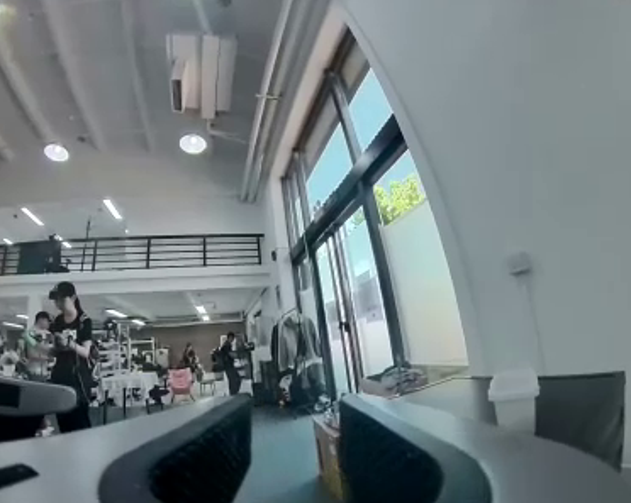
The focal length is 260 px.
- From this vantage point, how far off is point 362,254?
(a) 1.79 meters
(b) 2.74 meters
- (b)
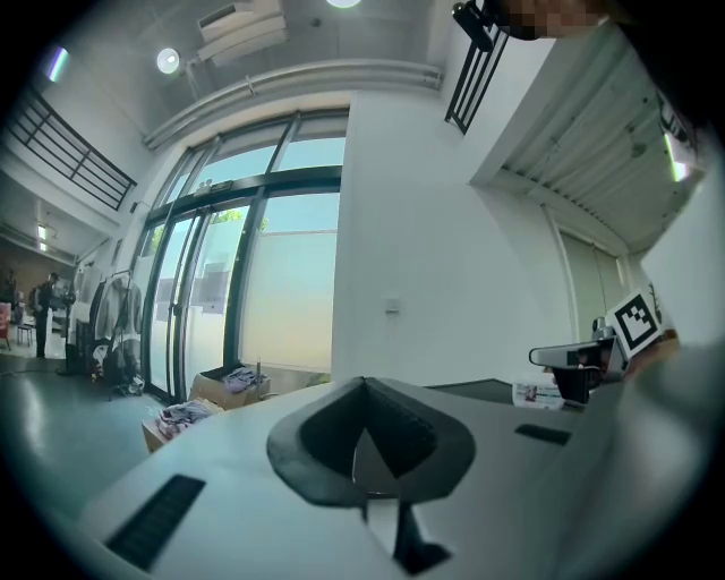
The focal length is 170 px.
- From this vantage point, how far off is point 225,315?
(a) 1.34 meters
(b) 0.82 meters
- (a)
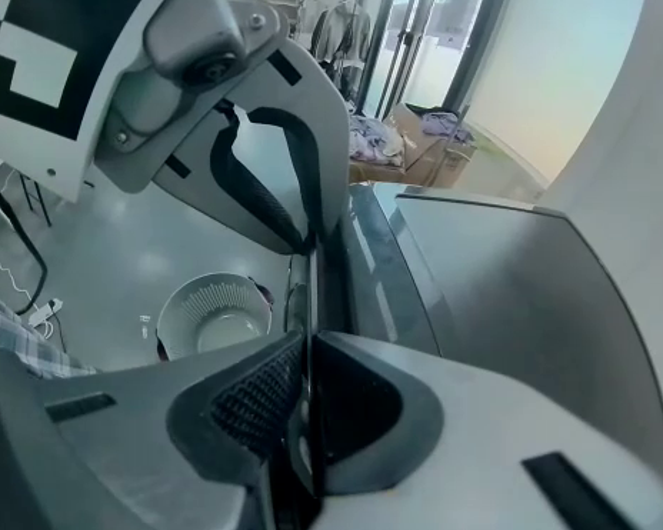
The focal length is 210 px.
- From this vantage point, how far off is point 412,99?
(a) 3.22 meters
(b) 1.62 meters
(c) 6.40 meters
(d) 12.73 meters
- (b)
